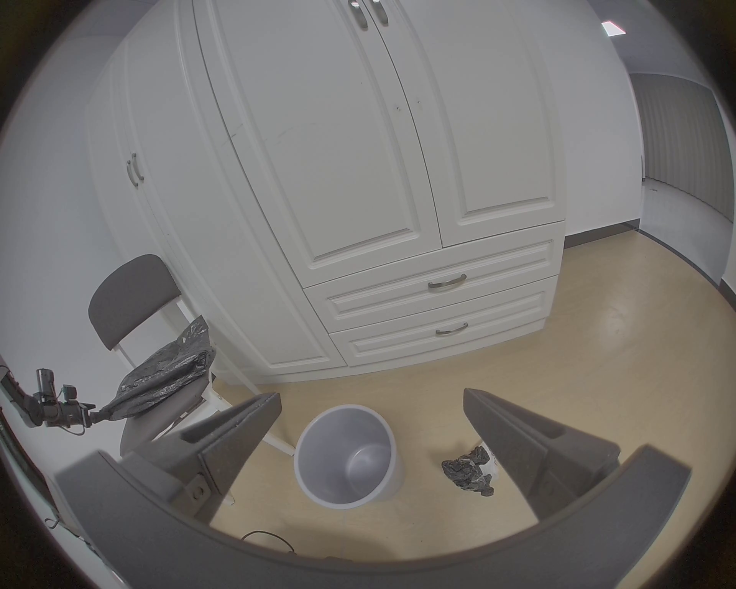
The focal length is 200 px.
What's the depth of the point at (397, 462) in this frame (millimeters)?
approximately 328 millimeters
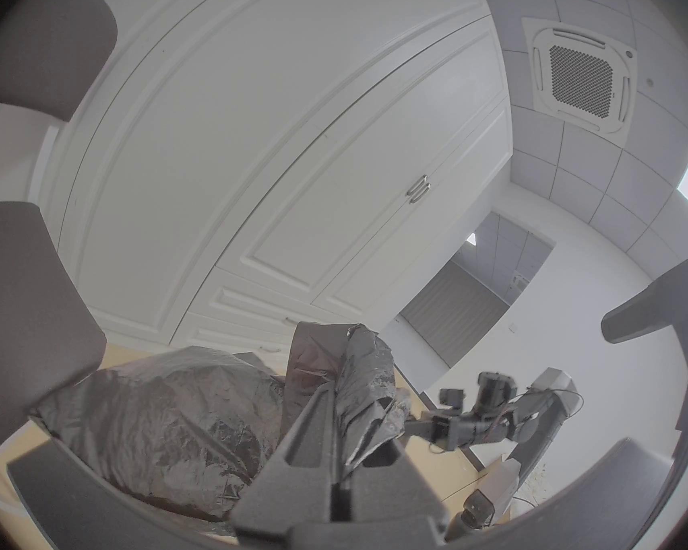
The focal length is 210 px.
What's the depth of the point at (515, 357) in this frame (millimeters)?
approximately 1656 millimeters
